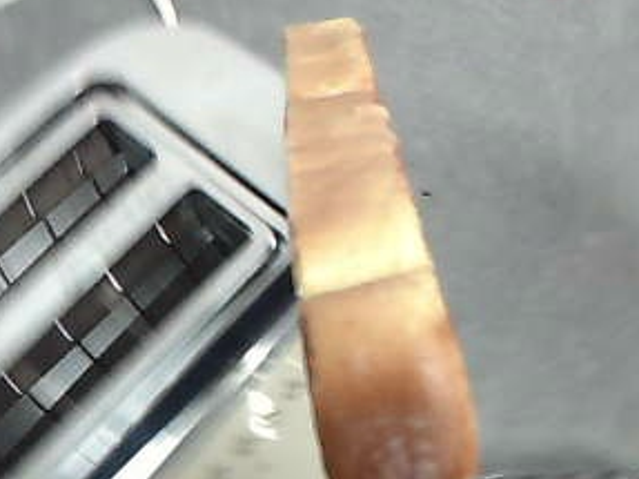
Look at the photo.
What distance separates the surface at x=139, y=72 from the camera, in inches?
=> Around 15.6 inches.
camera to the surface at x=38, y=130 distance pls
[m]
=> I'd estimate 0.394 metres.
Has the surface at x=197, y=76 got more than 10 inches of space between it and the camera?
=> Yes
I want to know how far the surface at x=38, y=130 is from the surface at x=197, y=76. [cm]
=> The distance is about 6.3 centimetres.
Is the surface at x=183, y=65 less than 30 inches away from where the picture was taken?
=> Yes
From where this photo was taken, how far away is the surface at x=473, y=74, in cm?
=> Its depth is about 59.2 centimetres.
